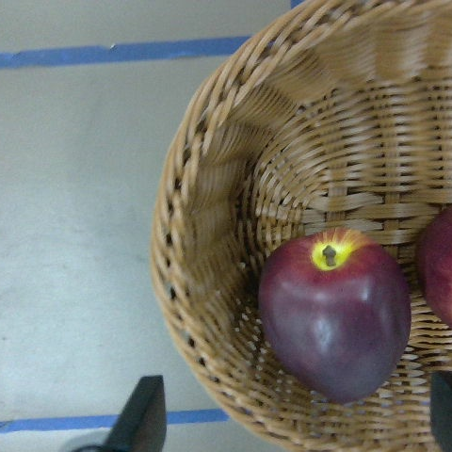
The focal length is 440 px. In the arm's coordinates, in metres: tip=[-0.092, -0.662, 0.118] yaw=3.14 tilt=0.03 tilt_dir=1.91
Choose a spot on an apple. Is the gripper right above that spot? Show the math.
Apple: pixel (334, 306)
Going straight down, the gripper lands at: (285, 326)
Error right in the image ≈ 0.023 m
Error up in the image ≈ 0.012 m
Image right, in the arm's axes = (cos(yaw), sin(yaw)) = (cos(3.14), sin(3.14)) = (-1.000, 0.002)
Image up, in the arm's axes = (-sin(yaw), cos(yaw)) = (-0.002, -1.000)
Move = error right × image right + error up × image up = 0.023 × (-1.000, 0.002) + 0.012 × (-0.002, -1.000) = (-0.023, -0.012) m
Target = tip + move = (-0.092, -0.662) + (-0.023, -0.012) = (-0.115, -0.674) m
Length of the move = √((-0.023)² + (-0.012)²) = 0.026 m
Lined up (within 0.02 m)? 0.026 ≥ 0.02, so no
